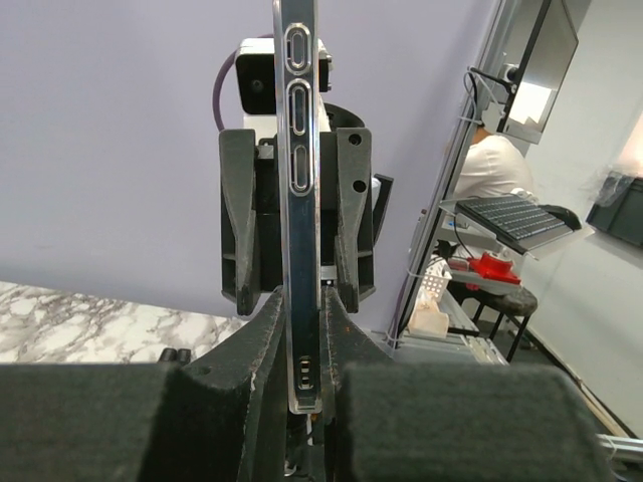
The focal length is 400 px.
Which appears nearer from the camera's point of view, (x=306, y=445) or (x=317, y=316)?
(x=317, y=316)

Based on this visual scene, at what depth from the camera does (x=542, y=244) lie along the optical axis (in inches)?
26.93

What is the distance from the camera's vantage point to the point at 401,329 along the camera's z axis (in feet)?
2.98

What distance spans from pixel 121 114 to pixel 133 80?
2.62 inches

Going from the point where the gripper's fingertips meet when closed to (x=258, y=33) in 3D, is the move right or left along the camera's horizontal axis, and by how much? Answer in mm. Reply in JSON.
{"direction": "left", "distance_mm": 109}

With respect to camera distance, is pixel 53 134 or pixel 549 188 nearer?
pixel 53 134

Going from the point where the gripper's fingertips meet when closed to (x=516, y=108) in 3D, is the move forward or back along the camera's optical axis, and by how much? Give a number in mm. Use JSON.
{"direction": "forward", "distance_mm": 452}

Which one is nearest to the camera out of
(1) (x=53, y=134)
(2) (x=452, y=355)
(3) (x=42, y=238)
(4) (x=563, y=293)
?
(1) (x=53, y=134)

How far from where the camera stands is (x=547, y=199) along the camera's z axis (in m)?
2.75

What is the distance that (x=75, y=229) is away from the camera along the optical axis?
0.79 m

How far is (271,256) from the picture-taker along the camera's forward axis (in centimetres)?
24.3

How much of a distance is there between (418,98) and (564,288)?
2.47m

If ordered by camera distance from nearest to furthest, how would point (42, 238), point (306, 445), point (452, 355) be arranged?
point (306, 445)
point (42, 238)
point (452, 355)

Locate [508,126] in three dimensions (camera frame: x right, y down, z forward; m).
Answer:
(0.283, -0.184, 0.600)

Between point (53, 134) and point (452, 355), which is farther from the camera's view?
point (452, 355)

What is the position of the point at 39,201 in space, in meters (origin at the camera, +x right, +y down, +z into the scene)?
(-0.562, -0.088, 0.768)

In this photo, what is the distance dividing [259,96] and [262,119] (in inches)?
0.91

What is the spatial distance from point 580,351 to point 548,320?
0.31 m

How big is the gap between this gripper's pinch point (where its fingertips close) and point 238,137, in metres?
0.13

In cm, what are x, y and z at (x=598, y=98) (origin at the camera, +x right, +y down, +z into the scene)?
(173.2, -93.2, 246.5)

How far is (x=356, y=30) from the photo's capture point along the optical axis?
681 mm

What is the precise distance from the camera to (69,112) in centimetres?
71.1

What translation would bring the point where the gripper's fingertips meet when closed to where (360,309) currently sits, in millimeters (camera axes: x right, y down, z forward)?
(89, 129, 768)

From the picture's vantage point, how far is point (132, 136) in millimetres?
735

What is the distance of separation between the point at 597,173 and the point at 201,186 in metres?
2.59

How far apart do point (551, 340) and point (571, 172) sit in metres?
1.15

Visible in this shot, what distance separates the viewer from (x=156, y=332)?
2.490ft
